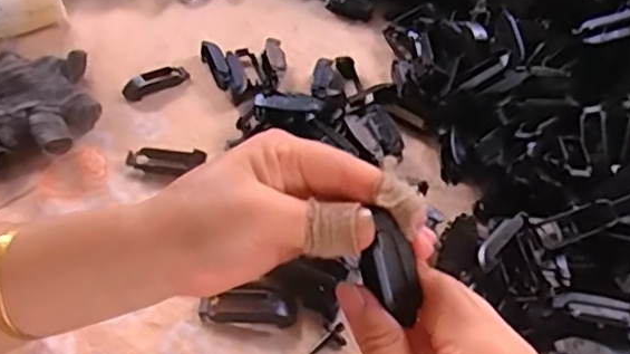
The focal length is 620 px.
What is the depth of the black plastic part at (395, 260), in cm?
26.8
